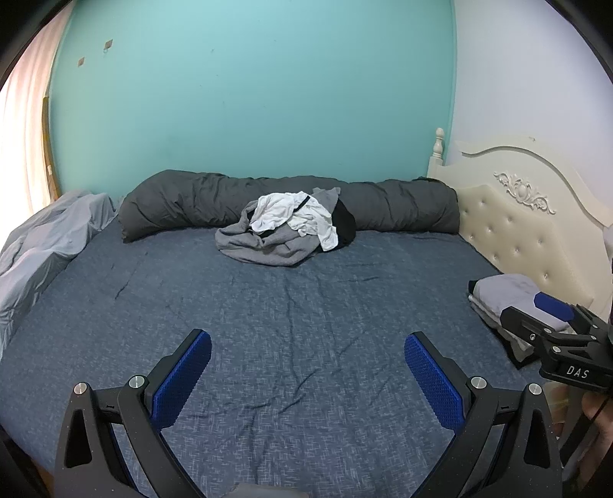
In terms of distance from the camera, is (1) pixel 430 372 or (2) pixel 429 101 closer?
(1) pixel 430 372

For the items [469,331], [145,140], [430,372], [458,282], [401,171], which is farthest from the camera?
[401,171]

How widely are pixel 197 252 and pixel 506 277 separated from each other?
1.005m

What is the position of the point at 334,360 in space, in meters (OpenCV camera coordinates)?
(0.058, 0.214, 0.465)

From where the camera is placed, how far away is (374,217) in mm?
977

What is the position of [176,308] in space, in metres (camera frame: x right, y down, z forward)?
(-0.336, 0.126, 0.530)

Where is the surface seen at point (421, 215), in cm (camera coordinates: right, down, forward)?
(51.1, -19.5, 95.5)

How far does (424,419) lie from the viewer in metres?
0.334

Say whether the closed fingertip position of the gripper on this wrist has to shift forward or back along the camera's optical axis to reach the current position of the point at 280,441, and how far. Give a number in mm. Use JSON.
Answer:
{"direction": "forward", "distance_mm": 178}

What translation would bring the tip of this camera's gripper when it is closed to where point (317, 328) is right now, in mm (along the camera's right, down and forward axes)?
(25, 129, 407)

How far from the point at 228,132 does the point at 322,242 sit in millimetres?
726

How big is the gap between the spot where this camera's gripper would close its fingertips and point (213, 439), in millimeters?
352

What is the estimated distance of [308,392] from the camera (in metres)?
0.400

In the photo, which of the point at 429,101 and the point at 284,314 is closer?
the point at 284,314

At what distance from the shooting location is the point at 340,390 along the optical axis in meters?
0.408

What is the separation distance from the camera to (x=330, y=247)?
2.746 feet

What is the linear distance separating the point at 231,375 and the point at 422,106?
142.8cm

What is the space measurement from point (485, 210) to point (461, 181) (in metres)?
0.238

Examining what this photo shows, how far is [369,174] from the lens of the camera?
119.9 cm

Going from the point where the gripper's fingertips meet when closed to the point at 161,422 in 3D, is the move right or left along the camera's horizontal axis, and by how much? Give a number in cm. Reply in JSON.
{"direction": "left", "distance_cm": 4.9}

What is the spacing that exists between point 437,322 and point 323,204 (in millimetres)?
604

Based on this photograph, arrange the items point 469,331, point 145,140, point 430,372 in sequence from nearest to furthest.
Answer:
point 430,372 < point 469,331 < point 145,140

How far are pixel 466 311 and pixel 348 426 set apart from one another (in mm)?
498

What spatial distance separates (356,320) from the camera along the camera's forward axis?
0.568 m

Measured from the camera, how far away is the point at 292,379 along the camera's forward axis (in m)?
0.417

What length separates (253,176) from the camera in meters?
1.135

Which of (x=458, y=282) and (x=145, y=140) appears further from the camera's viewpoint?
(x=145, y=140)
